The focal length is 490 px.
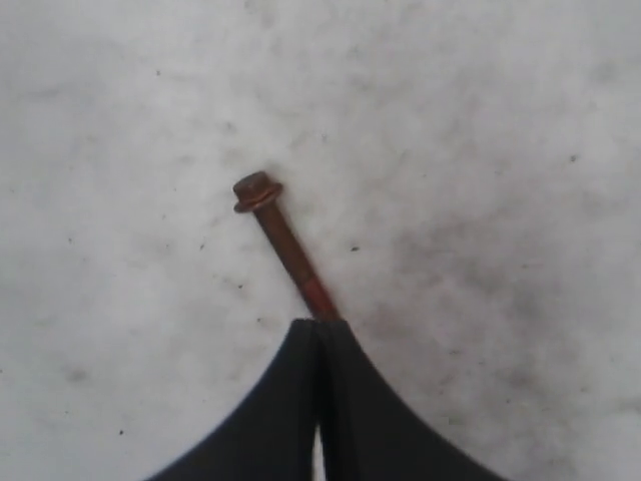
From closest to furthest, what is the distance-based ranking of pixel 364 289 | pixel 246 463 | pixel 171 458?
pixel 246 463, pixel 364 289, pixel 171 458

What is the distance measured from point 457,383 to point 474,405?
0.045 feet

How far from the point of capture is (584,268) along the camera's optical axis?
0.200m

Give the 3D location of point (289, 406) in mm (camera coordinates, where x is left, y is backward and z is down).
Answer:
(5, -79, 30)

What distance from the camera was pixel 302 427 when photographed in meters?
0.074

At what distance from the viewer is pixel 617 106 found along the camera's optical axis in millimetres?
184

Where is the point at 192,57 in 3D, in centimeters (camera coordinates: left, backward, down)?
(4.7, -18.0, -5.9)

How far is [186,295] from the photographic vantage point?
204 mm

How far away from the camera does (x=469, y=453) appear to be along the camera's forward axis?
0.225 meters

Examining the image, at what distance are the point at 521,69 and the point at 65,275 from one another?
0.639ft

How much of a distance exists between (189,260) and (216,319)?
28 mm

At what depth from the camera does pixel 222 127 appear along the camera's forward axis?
0.186 metres

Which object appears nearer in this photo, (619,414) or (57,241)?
(57,241)

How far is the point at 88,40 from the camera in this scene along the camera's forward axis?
0.586 feet

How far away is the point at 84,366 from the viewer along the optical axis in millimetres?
214

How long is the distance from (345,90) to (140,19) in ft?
0.253

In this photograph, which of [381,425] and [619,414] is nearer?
[381,425]

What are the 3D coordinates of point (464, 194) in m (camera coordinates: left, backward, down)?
(-0.056, -0.193, -0.009)

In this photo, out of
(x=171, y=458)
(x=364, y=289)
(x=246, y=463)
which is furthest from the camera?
(x=171, y=458)

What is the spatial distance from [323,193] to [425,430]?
127mm

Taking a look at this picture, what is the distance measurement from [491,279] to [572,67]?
0.085 meters

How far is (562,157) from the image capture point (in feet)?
0.620

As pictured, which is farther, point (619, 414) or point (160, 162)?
point (619, 414)
